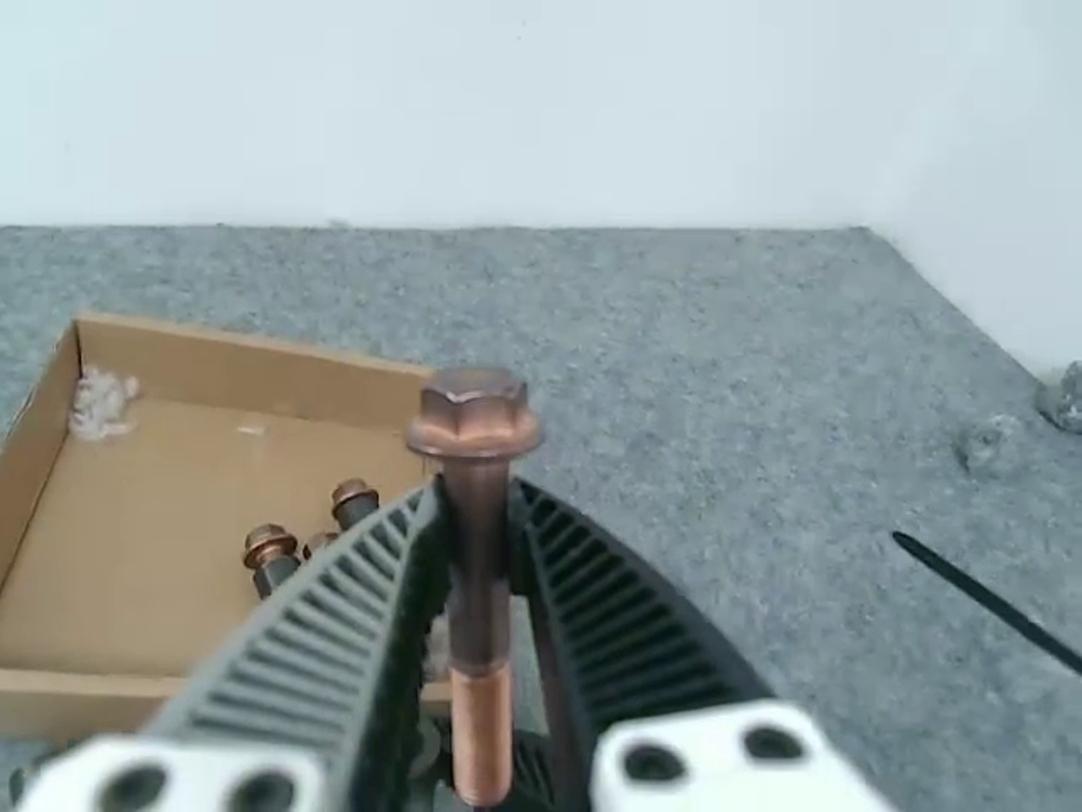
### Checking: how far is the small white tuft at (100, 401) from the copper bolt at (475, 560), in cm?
26 centimeters

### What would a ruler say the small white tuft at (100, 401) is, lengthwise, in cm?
3 centimeters

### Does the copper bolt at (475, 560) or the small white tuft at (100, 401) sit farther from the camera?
The small white tuft

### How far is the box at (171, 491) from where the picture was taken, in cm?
31 centimeters

